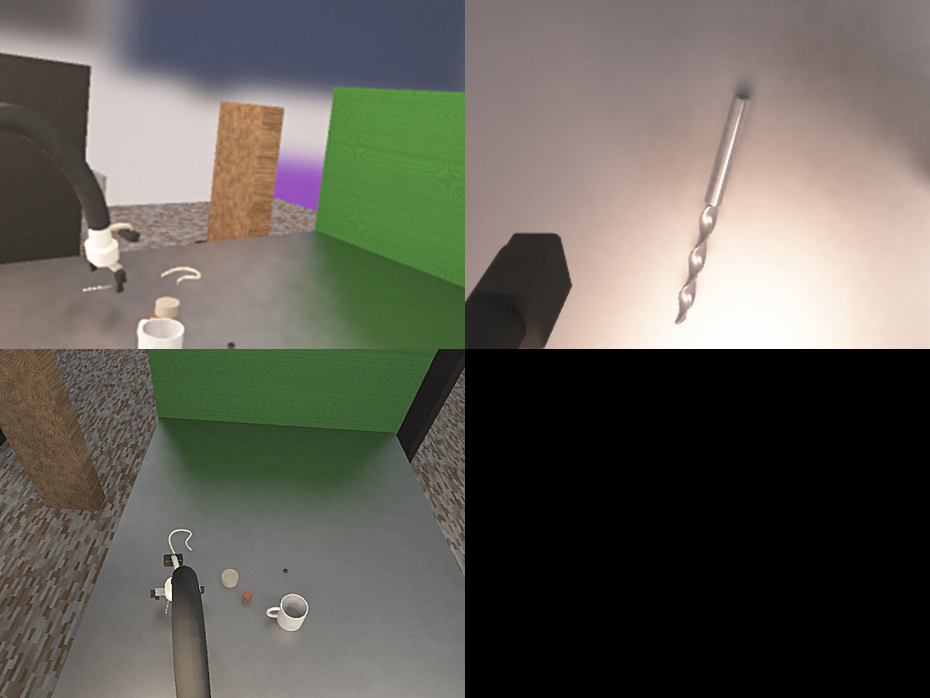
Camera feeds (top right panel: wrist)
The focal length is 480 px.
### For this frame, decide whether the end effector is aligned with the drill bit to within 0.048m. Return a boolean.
true

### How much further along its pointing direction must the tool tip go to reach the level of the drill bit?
0.029m

